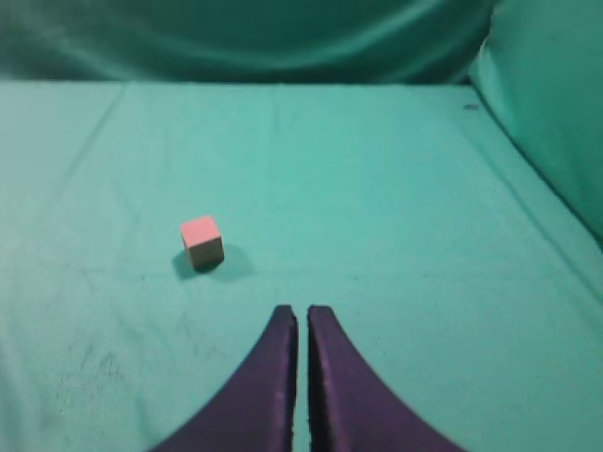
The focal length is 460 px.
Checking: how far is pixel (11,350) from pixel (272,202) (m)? 0.278
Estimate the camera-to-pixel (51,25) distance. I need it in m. 0.637
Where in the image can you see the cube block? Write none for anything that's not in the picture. (202,241)
